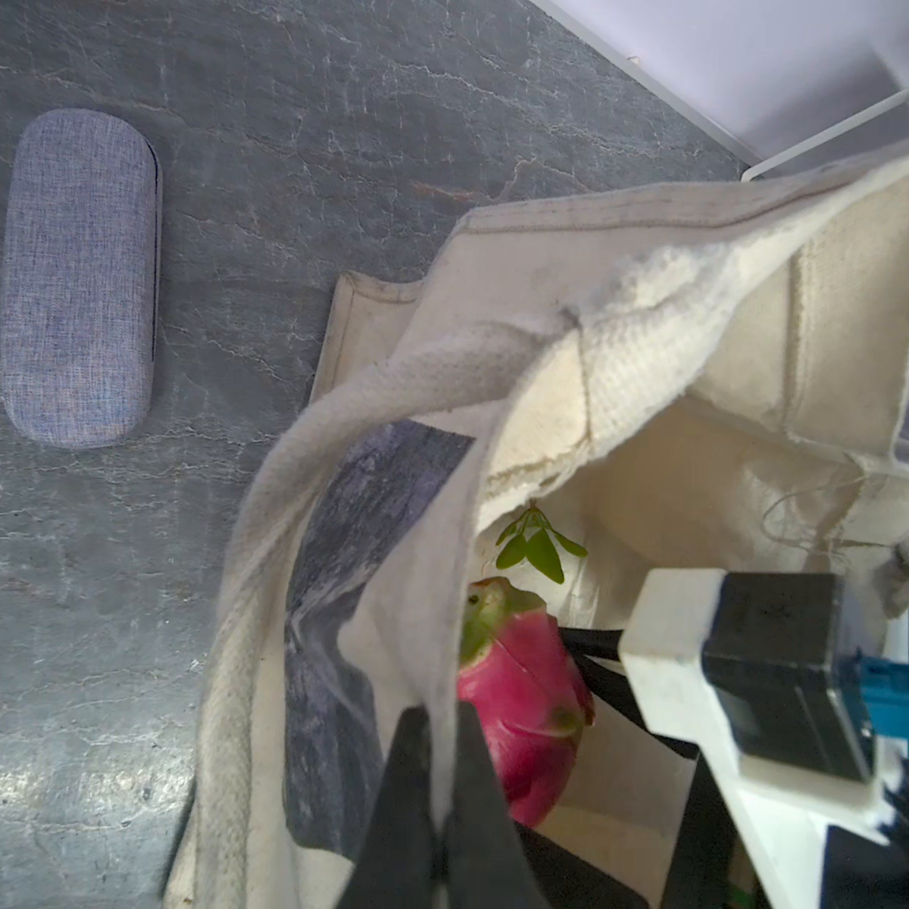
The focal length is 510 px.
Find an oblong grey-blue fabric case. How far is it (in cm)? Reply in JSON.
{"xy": [82, 225], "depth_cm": 24.8}
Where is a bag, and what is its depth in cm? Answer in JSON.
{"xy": [642, 357], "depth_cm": 8.6}
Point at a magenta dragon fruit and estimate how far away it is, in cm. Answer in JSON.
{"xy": [521, 683], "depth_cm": 19.1}
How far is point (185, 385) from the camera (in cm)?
29.4
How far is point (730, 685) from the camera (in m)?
0.111
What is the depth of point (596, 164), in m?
0.450
